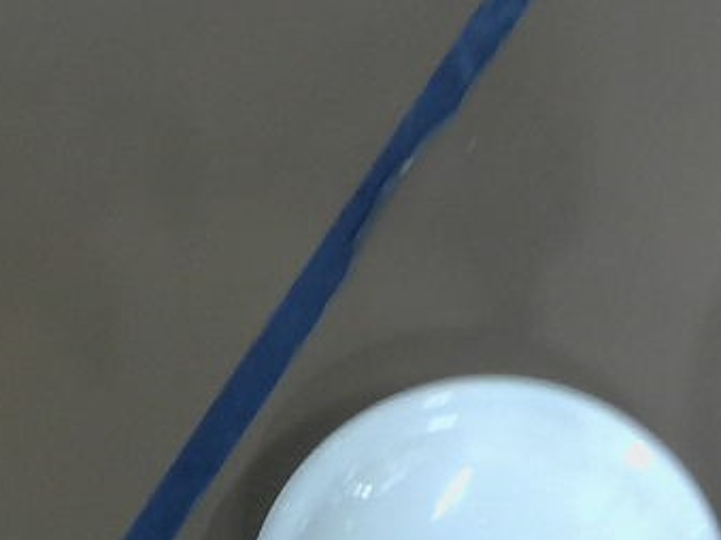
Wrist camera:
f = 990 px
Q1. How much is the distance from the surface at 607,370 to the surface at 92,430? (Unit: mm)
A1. ~117 mm.

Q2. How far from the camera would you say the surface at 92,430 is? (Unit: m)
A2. ~0.228 m.

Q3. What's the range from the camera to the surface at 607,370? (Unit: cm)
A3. ~22.5 cm.

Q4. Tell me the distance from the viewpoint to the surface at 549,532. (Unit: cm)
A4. ~21.1 cm.

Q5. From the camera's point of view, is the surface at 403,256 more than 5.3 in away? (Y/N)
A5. Y.

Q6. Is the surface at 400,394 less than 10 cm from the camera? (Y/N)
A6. N.

